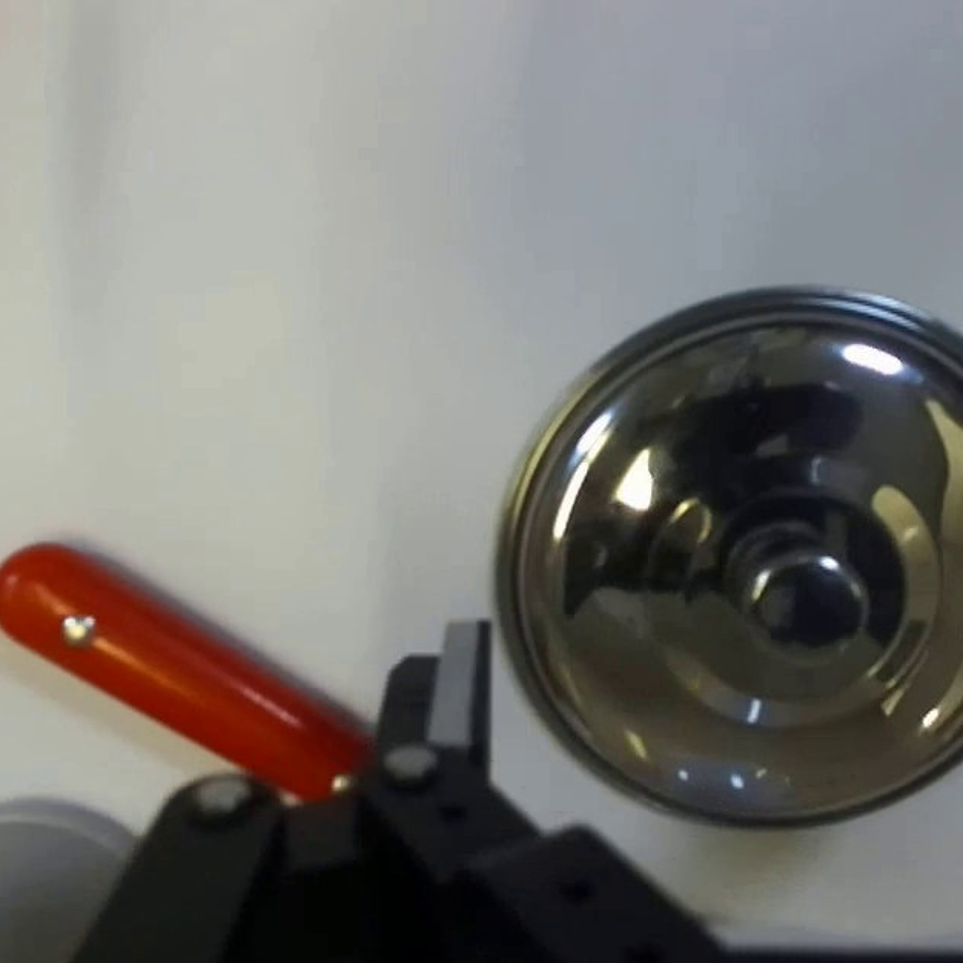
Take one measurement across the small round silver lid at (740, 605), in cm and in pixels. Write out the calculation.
Actual size: about 8.9 cm
Endpoints: (614, 785), (940, 323)
Apparent size = sqrt((940 - 614)^2 + (785 - 323)^2) = 565 px
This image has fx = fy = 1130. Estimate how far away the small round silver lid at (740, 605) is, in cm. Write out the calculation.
Depth = focal length * actual size / apparent size = 1130 * 8.9 / 565 = 17.8 cm
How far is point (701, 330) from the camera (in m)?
0.174
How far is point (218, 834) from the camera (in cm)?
10.6
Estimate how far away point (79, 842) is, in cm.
19.9
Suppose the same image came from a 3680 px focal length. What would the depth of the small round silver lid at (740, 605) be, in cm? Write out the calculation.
Depth = focal length * actual size / apparent size = 3680 * 8.9 / 565 = 58.0 cm
